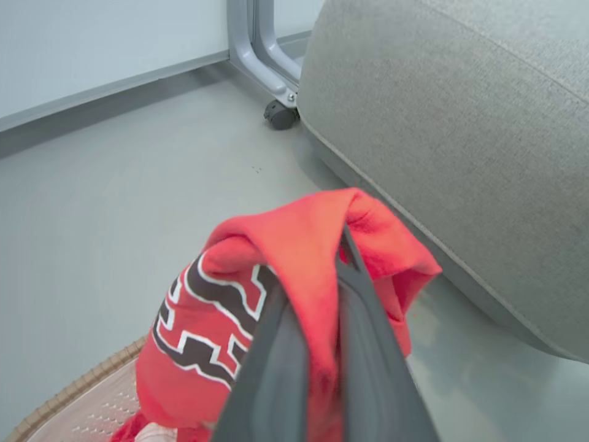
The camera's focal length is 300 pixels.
Guess how far the point at <491, 417> is from the lens. I need it in meters.
0.385 metres.

If I'm looking through this camera, how far away is the point at <89, 54> in meters?
0.468 metres.

Give me the range from the camera to the point at <156, 215>. I need it in meters.
0.483 metres.

Is the distance from the camera to the point at <535, 234> smaller than the distance from the camera to the point at <174, 355>? Return a boolean.
False

Distance from the point at <535, 234> to the point at <491, 417> in meters?
0.275 metres.

Give me the range from the camera to the point at <7, 417>. I need it in meters.
0.330 metres.

